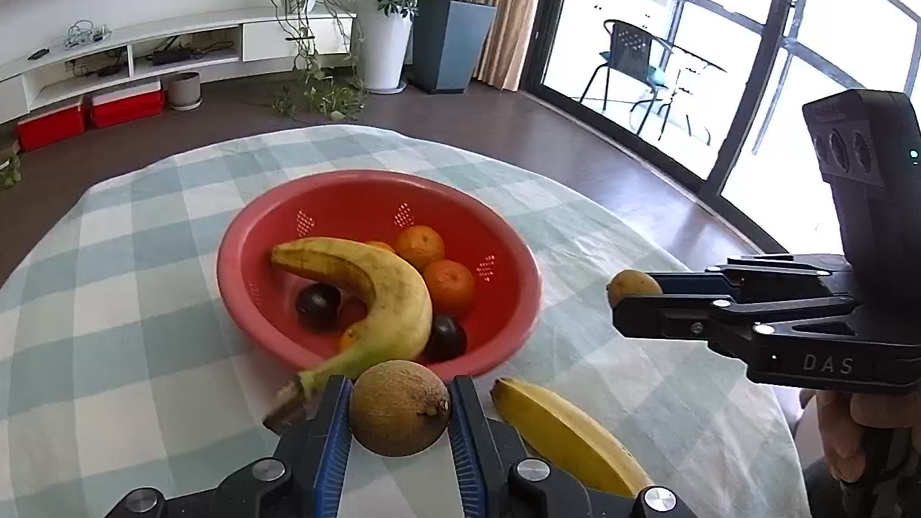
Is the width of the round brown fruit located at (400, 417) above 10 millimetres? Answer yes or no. Yes.
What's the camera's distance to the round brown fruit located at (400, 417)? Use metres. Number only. 0.102
